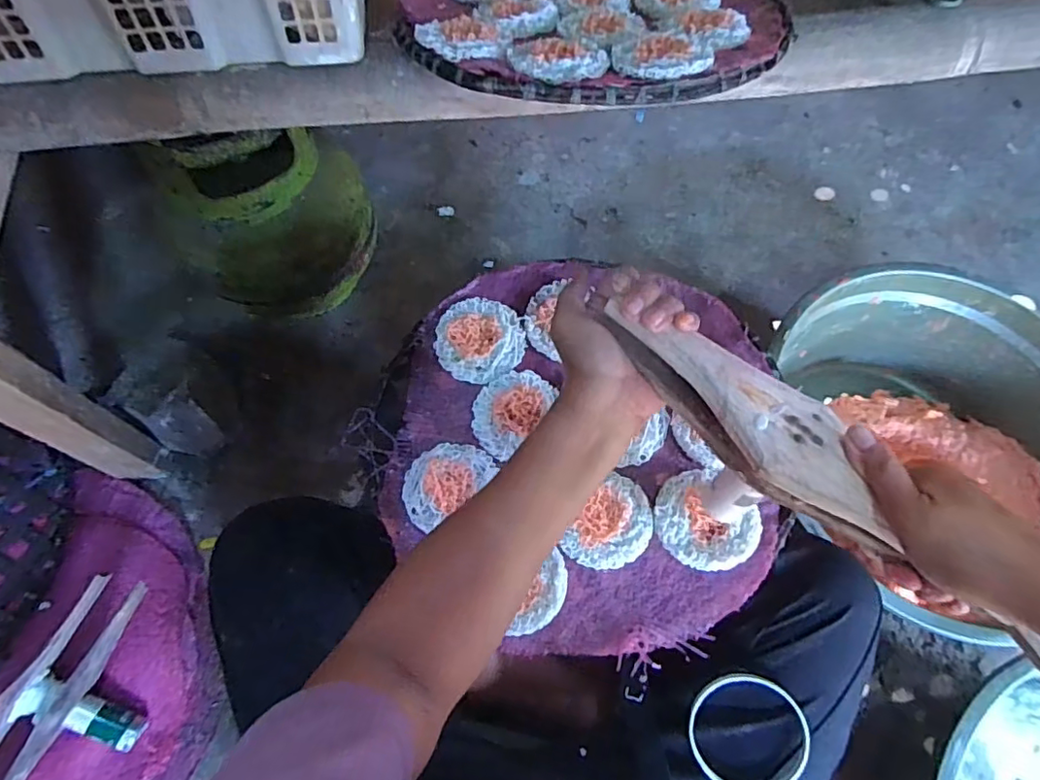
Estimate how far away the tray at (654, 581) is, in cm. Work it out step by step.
Opposite edges: (372, 512), (779, 512)
True size ≈ 33.9 cm
Size in pixels = 779 − 372 = 407 px
Focal length ≈ 600 px
Distance from the camera = focal length × true size / size in pixels = 600 × 33.9 / 407 = 50.0 cm
